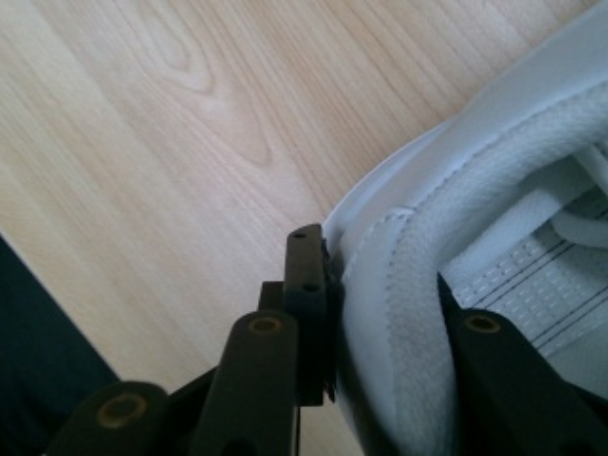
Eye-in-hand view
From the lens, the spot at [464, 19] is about 15 centimetres away.
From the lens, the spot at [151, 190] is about 18 centimetres away.
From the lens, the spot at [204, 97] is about 17 centimetres away.
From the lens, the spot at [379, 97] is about 16 centimetres away.
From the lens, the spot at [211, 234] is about 18 centimetres away.
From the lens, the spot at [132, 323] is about 19 centimetres away.
